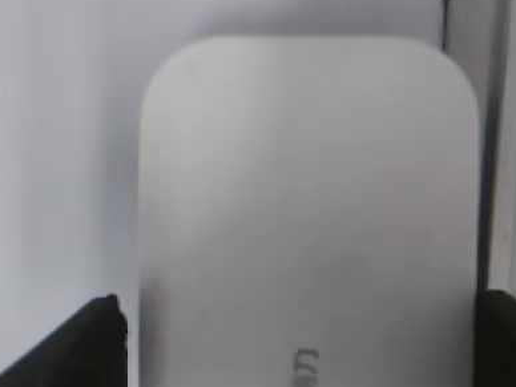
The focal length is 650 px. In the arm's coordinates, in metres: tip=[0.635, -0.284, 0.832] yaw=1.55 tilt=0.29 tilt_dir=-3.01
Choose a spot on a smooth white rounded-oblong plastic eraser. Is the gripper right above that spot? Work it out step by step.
Smooth white rounded-oblong plastic eraser: pixel (310, 306)
Where the gripper would land: (294, 337)
Error right in the image ≈ 0.003 m
Error up in the image ≈ 0.008 m
Image right, in the arm's axes = (cos(yaw), sin(yaw)) = (cos(1.55), sin(1.55)) = (0.021, 1.000)
Image up, in the arm's axes = (-sin(yaw), cos(yaw)) = (-1.000, 0.021)
Move = error right × image right + error up × image up = 0.003 × (0.021, 1.000) + 0.008 × (-1.000, 0.021) = (-0.008, 0.003) m
New position = tip + move = (0.635, -0.284) + (-0.008, 0.003) = (0.627, -0.281) m
Distance to move = √((-0.008)² + 0.003²) = 0.009 m
Lined up (within 0.02 m)? 0.009 < 0.02, so yes
